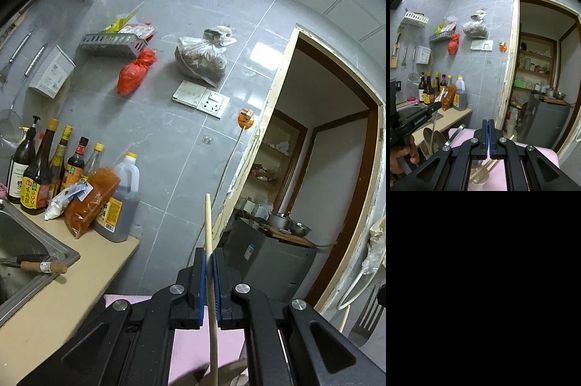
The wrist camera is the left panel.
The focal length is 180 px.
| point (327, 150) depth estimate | 1333 mm. |
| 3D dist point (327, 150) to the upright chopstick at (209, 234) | 1776 mm. |
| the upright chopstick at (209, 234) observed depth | 131 mm. |
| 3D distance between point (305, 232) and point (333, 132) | 1042 mm. |
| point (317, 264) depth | 982 mm. |
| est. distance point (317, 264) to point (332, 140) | 1137 mm. |
